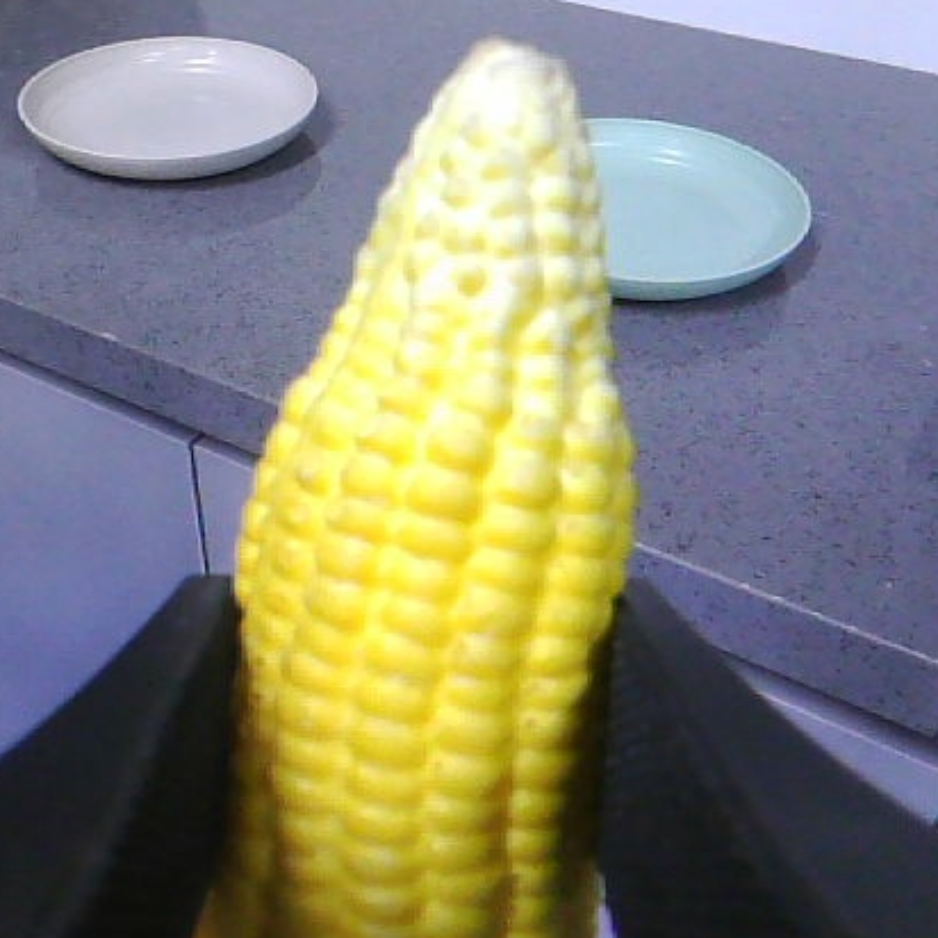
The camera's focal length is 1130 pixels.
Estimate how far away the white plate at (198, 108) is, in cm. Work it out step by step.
Real size ≈ 20.1 cm
Edges: (19, 108), (313, 108)
Apparent size = 313 - 19 = 294 px
Distance from the camera = focal length * real size / apparent size = 1130 * 20.1 / 294 = 77.3 cm
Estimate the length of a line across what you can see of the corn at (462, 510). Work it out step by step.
Real size ≈ 3.7 cm
Edges: (255, 491), (631, 527)
Apparent size = sqrt((631 - 255)^2 + (527 - 491)^2) = 378 px
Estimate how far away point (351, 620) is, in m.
0.101
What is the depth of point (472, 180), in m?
0.103
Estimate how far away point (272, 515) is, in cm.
10.9
